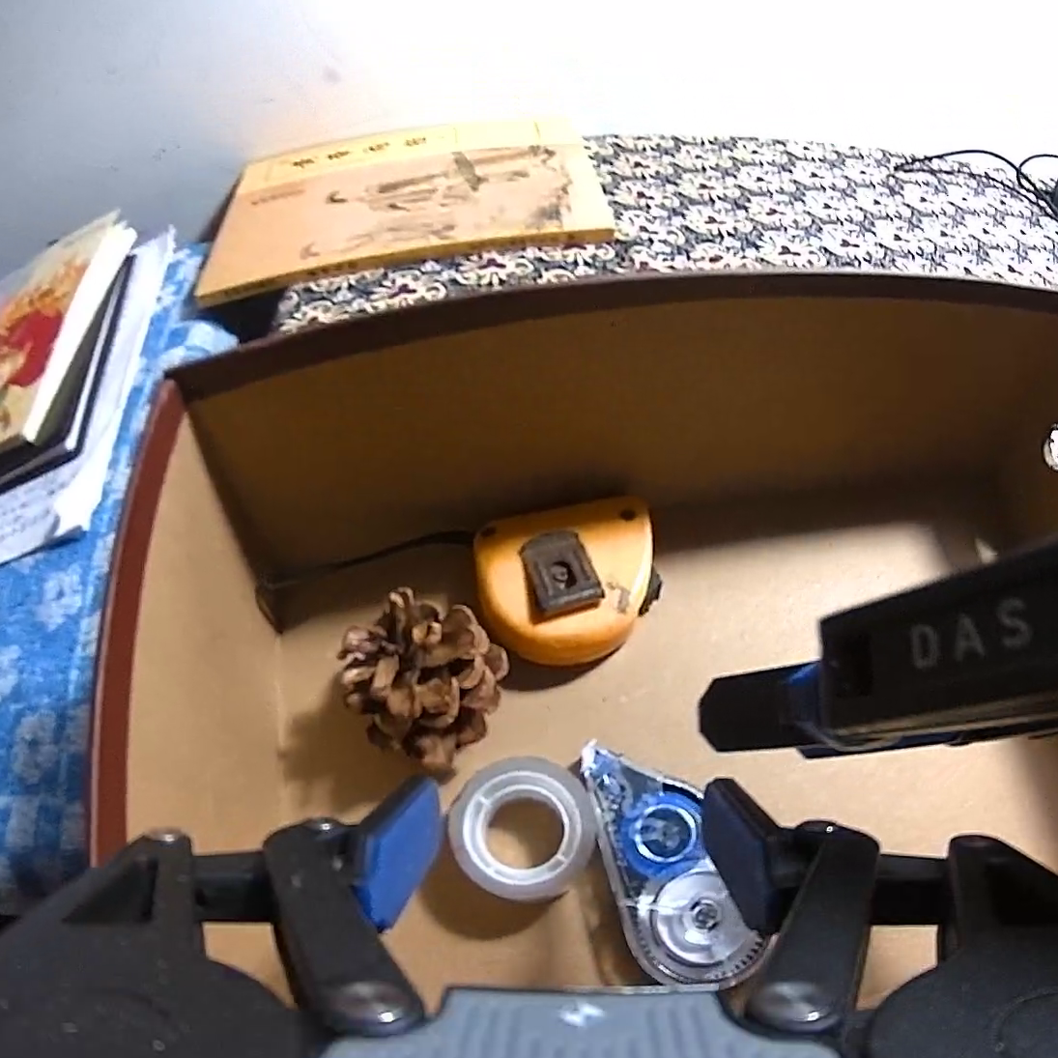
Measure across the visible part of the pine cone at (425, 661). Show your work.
True span ≈ 4.8 cm
Edge pixels: (383, 746), (455, 605)
Span in pixels = √((455 − 383)² + (746 − 605)²) = 158 px
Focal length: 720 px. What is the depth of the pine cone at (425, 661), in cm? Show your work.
Distance from the camera = focal length × true span / span in pixels = 720 × 4.8 / 158 = 21.9 cm
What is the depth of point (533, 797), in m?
0.214
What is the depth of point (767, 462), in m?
0.263
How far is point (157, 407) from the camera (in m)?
0.160
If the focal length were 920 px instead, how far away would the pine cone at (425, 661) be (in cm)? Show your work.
Distance from the camera = focal length × true span / span in pixels = 920 × 4.8 / 158 = 27.9 cm
